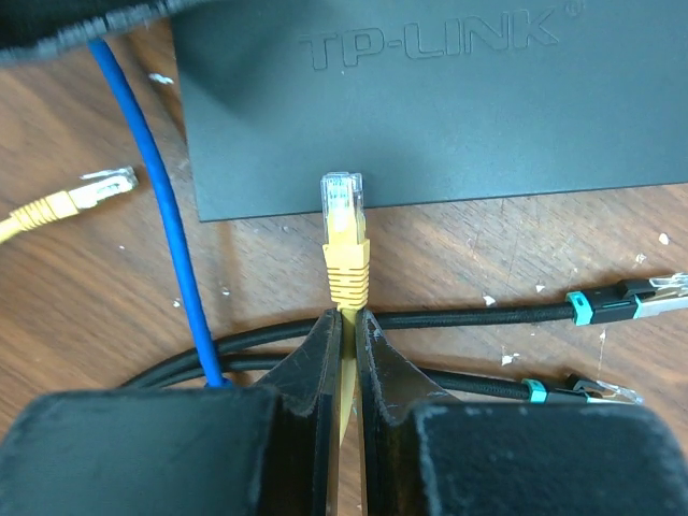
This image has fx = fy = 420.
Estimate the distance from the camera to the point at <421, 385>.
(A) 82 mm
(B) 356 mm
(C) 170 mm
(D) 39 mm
A
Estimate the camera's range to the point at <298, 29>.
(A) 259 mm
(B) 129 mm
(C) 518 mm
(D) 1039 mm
B
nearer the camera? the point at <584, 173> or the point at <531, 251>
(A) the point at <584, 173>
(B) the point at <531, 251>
A
